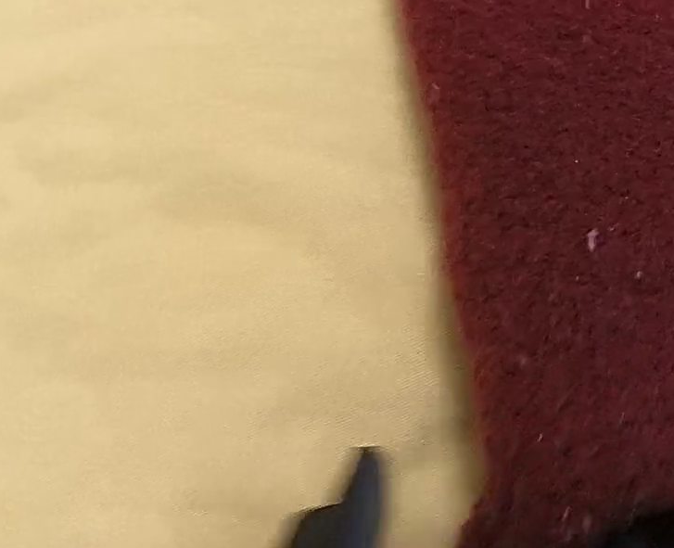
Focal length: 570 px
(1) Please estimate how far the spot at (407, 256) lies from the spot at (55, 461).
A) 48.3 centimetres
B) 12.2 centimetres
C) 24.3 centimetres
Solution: B
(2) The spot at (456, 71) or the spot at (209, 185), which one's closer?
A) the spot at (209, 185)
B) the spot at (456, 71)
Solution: B
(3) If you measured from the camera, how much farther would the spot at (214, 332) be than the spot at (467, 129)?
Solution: 2.1 centimetres
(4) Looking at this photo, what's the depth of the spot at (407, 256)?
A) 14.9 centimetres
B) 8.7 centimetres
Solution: A
